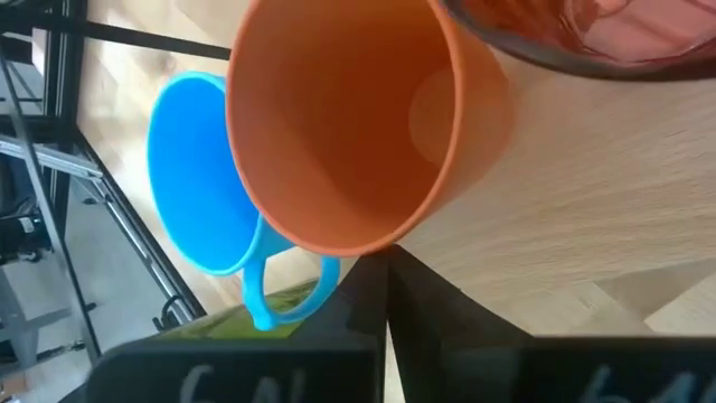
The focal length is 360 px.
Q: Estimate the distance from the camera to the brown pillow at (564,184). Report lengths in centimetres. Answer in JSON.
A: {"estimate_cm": null}
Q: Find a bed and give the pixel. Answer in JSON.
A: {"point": null}
